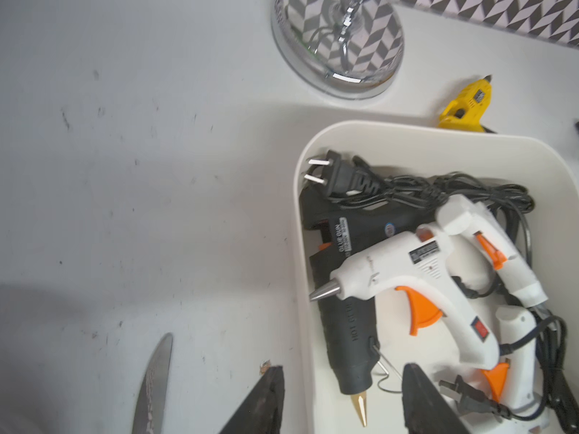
How far is the surface at (514, 314) located from the surface at (237, 116)?
A) 3.0 inches
B) 6.1 inches
C) 1.5 inches
D) 12.4 inches

D

How far is the surface at (445, 207) located from the surface at (290, 264)?
A) 1.7 inches
B) 3.7 inches
C) 2.5 inches
D) 5.5 inches

D

How far is the surface at (569, 203) located from the surface at (282, 226)?
A) 10.8 inches
B) 82.1 inches
C) 41.8 inches
D) 21.3 inches

A

Is the surface at (445, 207) less than 5.1 inches away from where the picture was taken?
A) Yes
B) No

B

The surface at (569, 203) is how far from the camera?
A) 3.6 inches
B) 5.3 inches
C) 11.2 inches
D) 7.7 inches

D

